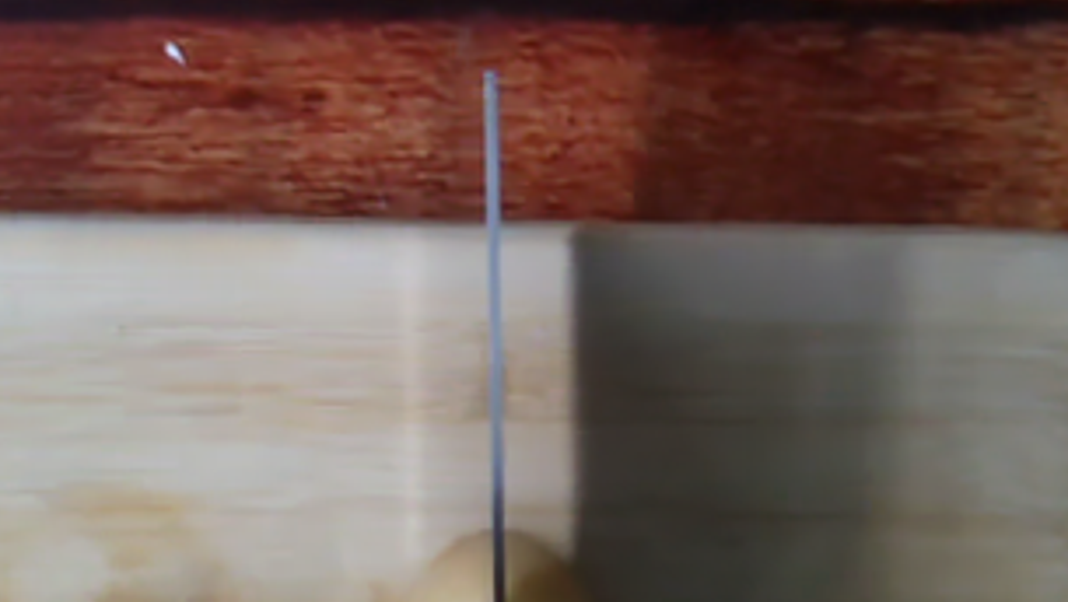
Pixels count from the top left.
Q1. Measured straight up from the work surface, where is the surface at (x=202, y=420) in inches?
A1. 0.7 in.

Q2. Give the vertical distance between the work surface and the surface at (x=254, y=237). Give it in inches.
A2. 0.6 in.

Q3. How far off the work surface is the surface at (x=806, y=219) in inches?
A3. 0.0 in.

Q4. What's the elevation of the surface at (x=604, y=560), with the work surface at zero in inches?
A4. 0.7 in.

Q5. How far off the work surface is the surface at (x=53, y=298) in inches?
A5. 0.7 in.

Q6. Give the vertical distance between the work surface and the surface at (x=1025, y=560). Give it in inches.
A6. 0.7 in.

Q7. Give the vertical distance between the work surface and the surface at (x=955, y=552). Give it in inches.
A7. 0.7 in.

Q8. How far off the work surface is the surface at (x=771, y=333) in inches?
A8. 0.7 in.

